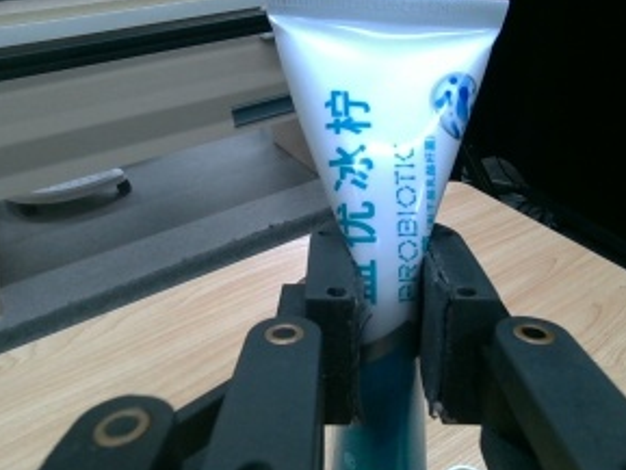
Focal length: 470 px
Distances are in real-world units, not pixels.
The vector from point 50,247 to point 118,258 has a length of 263 mm.
Point 228,211 is at a depth of 1715 mm.
Straight-line distance, point 120,371 to point 228,211: 1360 mm.
Seen from the camera, point 252,18 lies at a depth of 1011 mm.
